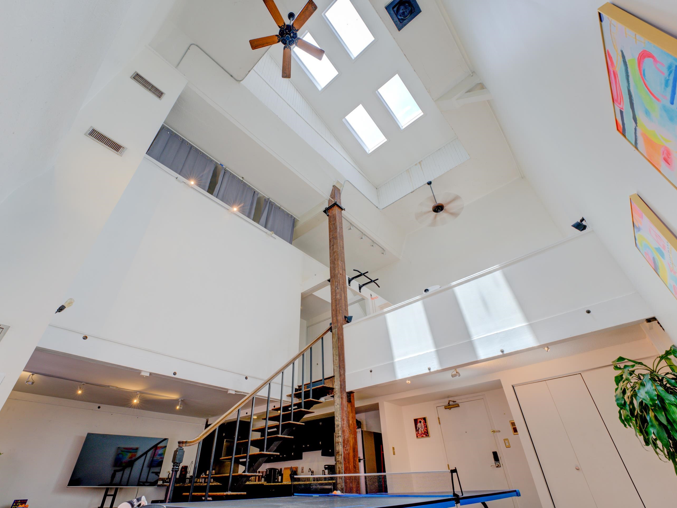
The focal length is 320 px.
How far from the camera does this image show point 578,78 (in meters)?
1.85

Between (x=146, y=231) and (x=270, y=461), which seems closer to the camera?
(x=146, y=231)

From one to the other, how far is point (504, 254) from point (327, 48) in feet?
19.7

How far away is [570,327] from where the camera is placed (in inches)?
130

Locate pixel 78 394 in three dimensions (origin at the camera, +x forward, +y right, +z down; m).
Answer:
(5.39, -4.45, 2.39)

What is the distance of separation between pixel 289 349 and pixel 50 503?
4.48m

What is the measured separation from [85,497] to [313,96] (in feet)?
30.3

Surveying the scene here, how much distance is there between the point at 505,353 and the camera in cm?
361

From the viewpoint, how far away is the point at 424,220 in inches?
256

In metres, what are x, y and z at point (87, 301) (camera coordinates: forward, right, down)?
(3.93, -3.13, 0.59)

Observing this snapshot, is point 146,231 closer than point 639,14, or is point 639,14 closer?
point 639,14

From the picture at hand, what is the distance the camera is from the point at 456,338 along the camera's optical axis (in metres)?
3.99

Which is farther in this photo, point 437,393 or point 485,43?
point 437,393

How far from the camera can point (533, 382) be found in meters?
4.51

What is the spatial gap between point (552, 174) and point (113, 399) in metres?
7.83

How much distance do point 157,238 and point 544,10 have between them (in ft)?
17.2

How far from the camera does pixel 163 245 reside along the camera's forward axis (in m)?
5.06

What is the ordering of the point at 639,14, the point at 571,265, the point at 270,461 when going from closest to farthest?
the point at 639,14, the point at 571,265, the point at 270,461

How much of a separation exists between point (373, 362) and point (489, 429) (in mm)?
2373

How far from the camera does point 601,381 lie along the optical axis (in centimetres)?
406

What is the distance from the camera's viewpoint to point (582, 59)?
5.64 feet

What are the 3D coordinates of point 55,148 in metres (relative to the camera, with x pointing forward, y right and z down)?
(3.21, -2.89, -1.07)

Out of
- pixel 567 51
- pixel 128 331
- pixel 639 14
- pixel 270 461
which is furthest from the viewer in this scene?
pixel 270 461
